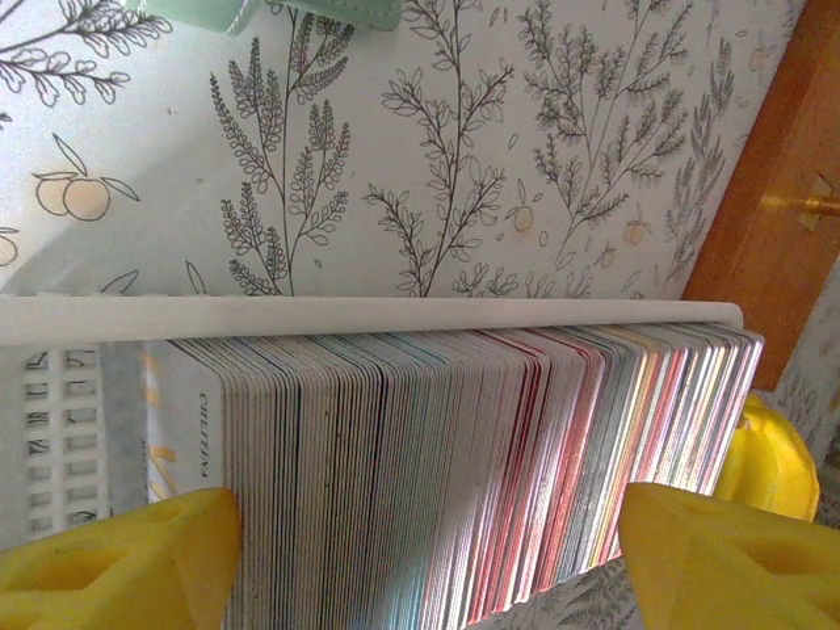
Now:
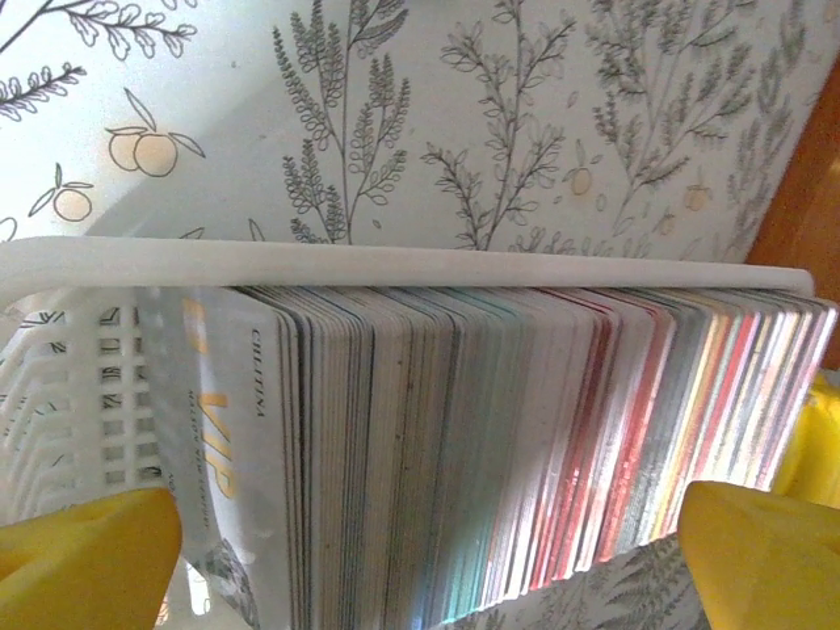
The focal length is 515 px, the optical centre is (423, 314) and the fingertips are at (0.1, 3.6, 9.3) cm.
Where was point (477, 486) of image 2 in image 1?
[410, 529]
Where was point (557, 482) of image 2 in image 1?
[492, 520]
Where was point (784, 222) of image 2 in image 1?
[720, 253]
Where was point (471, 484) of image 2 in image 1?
[404, 528]
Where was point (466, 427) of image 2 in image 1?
[397, 472]
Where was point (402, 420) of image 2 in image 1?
[331, 470]
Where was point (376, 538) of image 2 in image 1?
[306, 586]
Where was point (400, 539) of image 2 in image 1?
[332, 585]
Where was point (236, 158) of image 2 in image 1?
[172, 201]
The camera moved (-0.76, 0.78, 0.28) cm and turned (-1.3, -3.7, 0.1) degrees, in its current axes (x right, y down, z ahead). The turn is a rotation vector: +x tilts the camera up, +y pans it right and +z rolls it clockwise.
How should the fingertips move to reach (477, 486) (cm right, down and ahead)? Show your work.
Same point in image 1: (410, 529)
Lens distortion: small
With the camera's turn undone = (410, 529) rotated by (1.3, 3.7, -0.1) degrees = (444, 515)
Parallax in x = 444 - 477 = -33 px
Pixels from centre = 444 - 423 = 21 px
Depth = (focal length * move right - pixels from centre * move ahead) / parallax = (515 * (-0.76) - 21 * 0.28) / (-33) = (-391.4 - 5.88) / (-33) = -397.28 / (-33) = 12.0 cm
Right of the camera = (x - centre x) * depth / focal length = (477 - 423) * 12.0 / 515 = 1.3 cm
Down from the camera = (y - centre y) * depth / focal length = (486 - 314) * 12.0 / 515 = 4.0 cm
From the fingertips = (right, down, depth) - fingertips = (1.3, 4.0, 12.0) - (0.1, 3.6, 9.3) = (1.2, 0.4, 2.7) cm
Between the fingers? no
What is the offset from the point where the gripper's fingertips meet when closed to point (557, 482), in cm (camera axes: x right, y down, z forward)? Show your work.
Same point in image 1: (492, 520)
Lens distortion: small
With the camera's turn undone = (492, 520) rotated by (1.3, 3.7, -0.1) degrees = (526, 509)
Parallax in x = 526 - 557 = -31 px
Pixels from centre = 526 - 423 = 103 px
Depth = (focal length * move right - pixels from centre * move ahead) / parallax = (515 * (-0.76) - 103 * 0.28) / (-31) = (-391.4 - 28.84) / (-31) = -420.24 / (-31) = 13.6 cm
Right of the camera = (x - centre x) * depth / focal length = (557 - 423) * 13.6 / 515 = 3.5 cm
Down from the camera = (y - centre y) * depth / focal length = (482 - 314) * 13.6 / 515 = 4.4 cm
From the fingertips = (right, down, depth) - fingertips = (3.5, 4.4, 13.6) - (0.1, 3.6, 9.3) = (3.4, 0.8, 4.3) cm
Between the fingers? no
